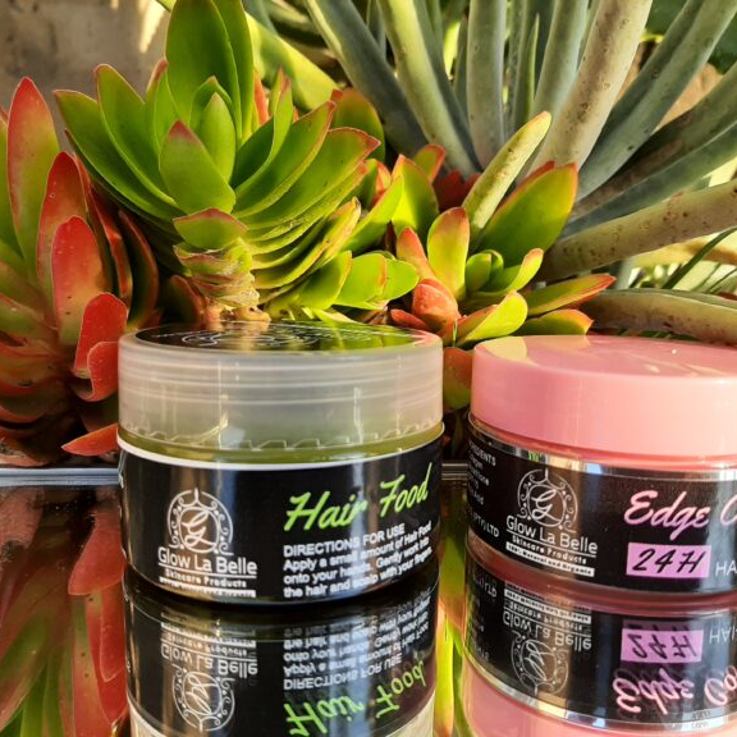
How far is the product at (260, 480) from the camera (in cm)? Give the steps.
Edges: (119, 457), (442, 457)
True size ≈ 7.5 cm
Size in the image = 442 - 119 = 323 px
Focal length ≈ 740 px
Distance = focal length · true size / size in the image = 740 · 7.5 / 323 = 17.2 cm
